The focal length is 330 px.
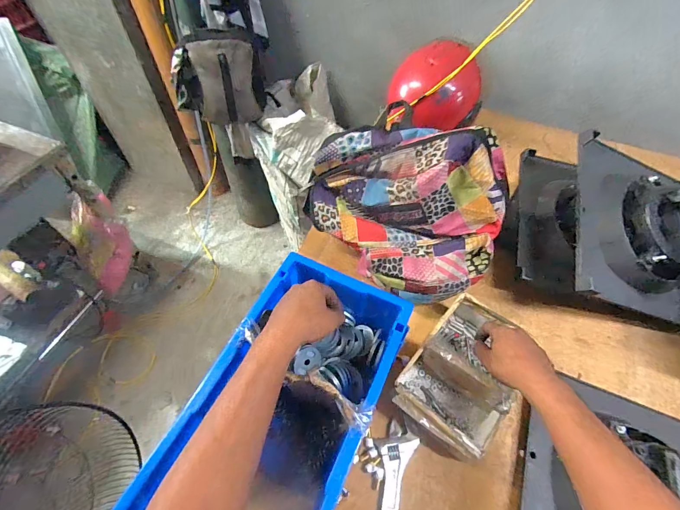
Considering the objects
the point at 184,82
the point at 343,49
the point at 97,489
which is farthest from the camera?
the point at 343,49

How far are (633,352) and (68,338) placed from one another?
172.7cm

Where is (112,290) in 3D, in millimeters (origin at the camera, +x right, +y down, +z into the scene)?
(-941, 148, 1372)

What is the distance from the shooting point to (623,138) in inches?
40.74

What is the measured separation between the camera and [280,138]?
1.09m

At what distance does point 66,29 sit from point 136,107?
0.33m

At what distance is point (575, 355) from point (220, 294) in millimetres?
1442

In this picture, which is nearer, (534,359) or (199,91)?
(534,359)

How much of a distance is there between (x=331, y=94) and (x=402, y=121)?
0.71 meters

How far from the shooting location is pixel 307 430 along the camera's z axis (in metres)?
0.51

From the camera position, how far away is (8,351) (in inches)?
44.54

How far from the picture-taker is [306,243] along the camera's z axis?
2.425 feet

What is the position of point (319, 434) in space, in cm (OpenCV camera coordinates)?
(-3.2, 27.4, 50.6)

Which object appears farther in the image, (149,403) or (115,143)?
(115,143)

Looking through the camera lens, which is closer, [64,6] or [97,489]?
[97,489]

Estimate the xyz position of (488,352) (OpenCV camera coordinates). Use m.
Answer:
(0.217, 0.143, 0.486)

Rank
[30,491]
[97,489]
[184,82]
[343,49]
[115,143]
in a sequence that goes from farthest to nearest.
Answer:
[115,143], [343,49], [184,82], [97,489], [30,491]

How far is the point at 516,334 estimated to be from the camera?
0.47 m

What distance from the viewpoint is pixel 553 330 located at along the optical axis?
62.6cm

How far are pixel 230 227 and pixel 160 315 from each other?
567 millimetres

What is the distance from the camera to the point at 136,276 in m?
1.48

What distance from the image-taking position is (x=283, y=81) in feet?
3.79

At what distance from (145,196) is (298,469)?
1780 millimetres
